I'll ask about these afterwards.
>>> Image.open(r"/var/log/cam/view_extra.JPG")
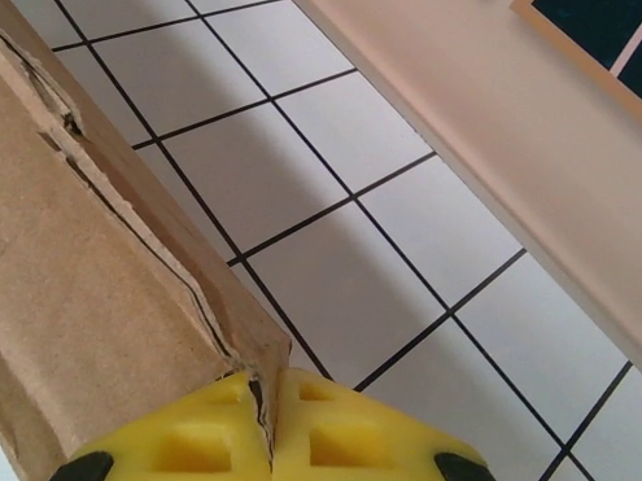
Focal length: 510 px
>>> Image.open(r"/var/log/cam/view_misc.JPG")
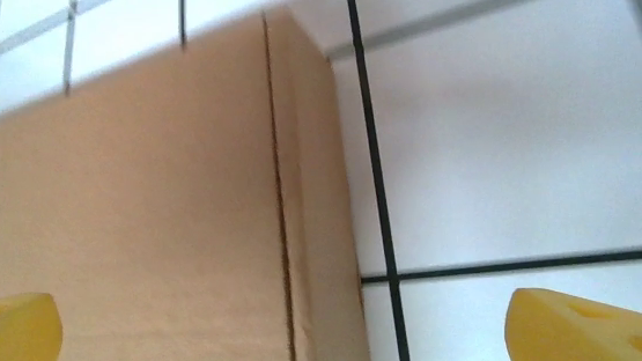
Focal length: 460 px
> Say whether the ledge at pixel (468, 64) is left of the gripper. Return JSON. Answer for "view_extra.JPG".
{"estimate": false}
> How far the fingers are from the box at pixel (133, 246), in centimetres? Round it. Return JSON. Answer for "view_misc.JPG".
{"estimate_cm": 10}
